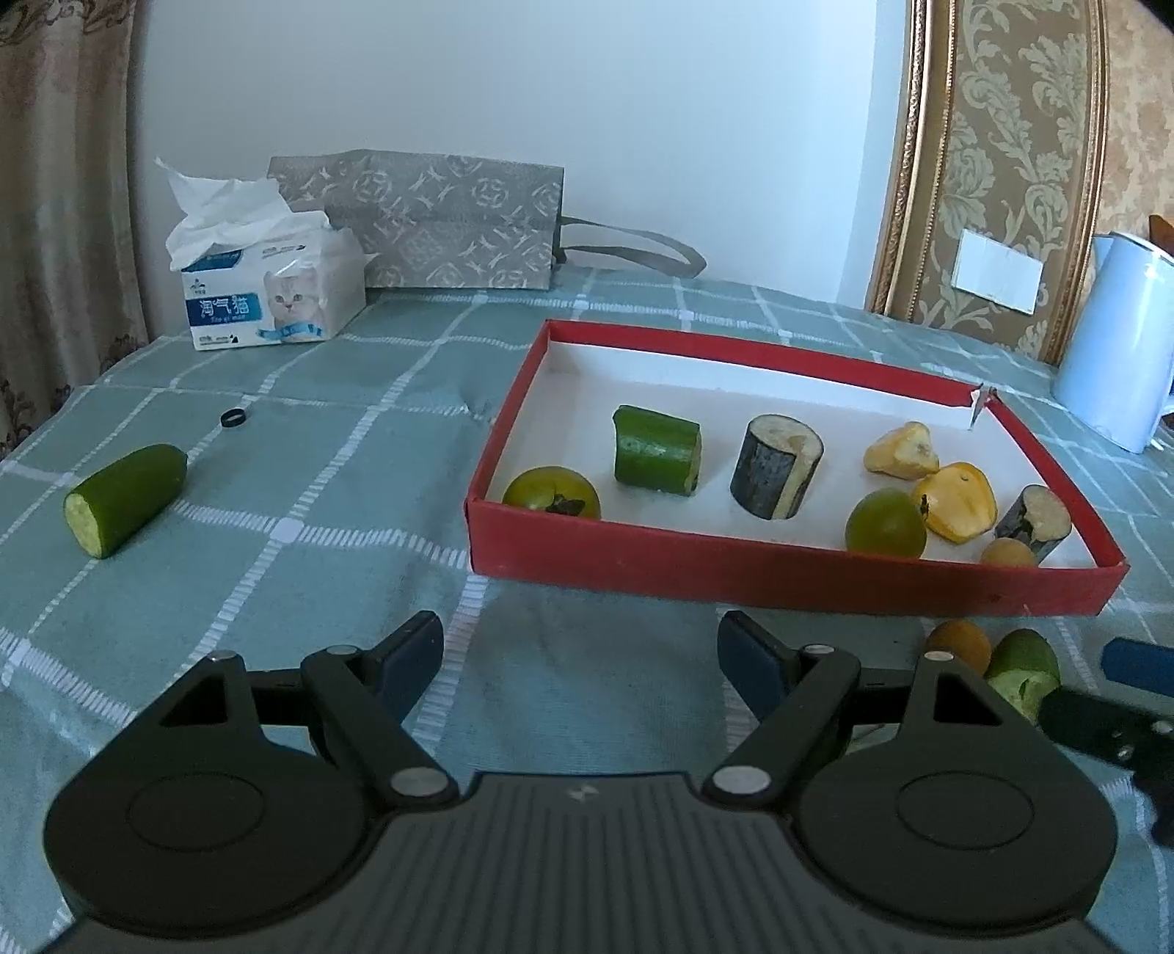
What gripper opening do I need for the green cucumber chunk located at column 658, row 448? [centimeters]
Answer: About 3.6 cm.
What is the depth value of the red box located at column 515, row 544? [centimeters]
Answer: About 18.3 cm.
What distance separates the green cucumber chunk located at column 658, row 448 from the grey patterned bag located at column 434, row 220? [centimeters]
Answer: About 35.9 cm.
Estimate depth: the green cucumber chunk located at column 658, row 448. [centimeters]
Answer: About 22.6 cm.
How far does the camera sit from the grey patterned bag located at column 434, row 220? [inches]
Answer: About 17.6 in.
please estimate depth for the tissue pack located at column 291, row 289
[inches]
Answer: About 13.5 in.
